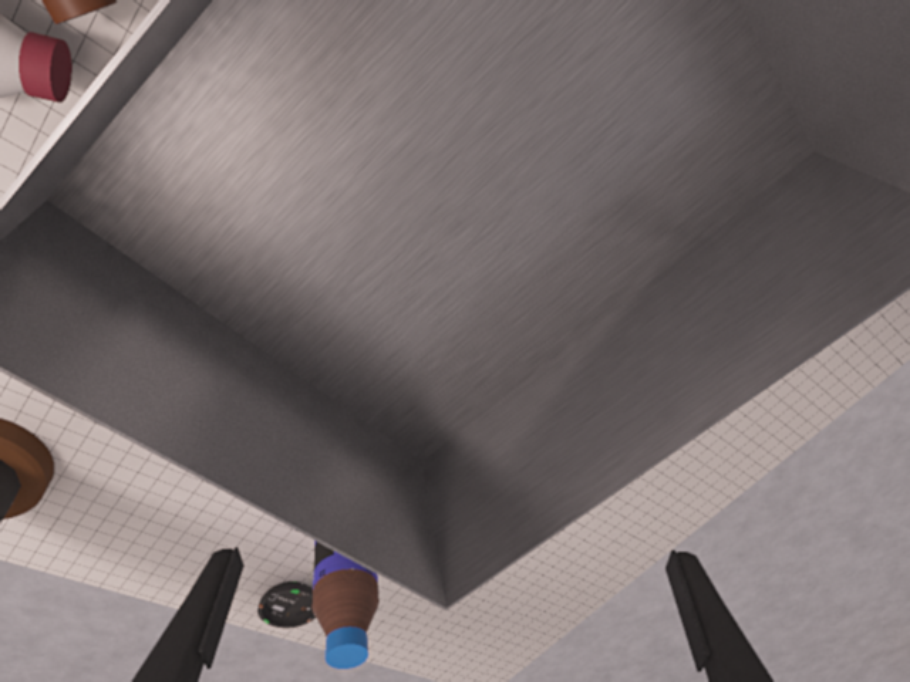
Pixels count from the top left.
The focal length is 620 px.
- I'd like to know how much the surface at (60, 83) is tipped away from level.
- 90°
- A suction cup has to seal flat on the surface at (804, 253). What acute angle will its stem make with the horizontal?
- 0°
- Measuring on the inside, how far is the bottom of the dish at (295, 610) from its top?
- 1.1cm
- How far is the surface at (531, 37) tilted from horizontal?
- 0°
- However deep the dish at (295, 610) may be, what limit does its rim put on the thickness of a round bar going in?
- 5.0cm
